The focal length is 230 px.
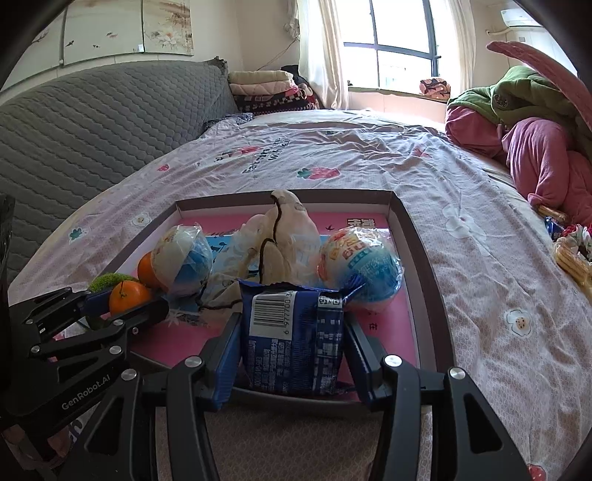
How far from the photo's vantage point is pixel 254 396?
90 millimetres

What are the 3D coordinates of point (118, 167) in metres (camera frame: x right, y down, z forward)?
(-0.673, -0.352, 0.624)

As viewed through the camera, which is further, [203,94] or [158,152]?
[203,94]

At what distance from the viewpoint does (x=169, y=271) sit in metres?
0.149

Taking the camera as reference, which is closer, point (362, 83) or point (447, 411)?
point (447, 411)

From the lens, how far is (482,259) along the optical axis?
0.175 meters

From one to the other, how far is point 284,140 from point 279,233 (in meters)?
0.548

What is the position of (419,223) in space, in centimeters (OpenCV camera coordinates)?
(15.0, -4.2, 24.0)

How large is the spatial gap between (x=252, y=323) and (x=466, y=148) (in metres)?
0.879

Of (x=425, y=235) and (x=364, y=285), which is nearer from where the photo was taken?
(x=364, y=285)

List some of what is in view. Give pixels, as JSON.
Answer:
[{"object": "grey quilted headboard cushion", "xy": [93, 121]}, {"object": "barred window", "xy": [399, 52]}]

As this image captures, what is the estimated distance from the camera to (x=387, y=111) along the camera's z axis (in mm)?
2113

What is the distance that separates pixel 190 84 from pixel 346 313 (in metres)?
1.522

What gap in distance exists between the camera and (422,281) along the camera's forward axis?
0.474ft

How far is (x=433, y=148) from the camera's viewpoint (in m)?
0.470

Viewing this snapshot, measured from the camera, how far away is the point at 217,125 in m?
0.837

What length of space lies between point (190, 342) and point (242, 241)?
0.087m

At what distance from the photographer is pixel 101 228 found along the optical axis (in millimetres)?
323
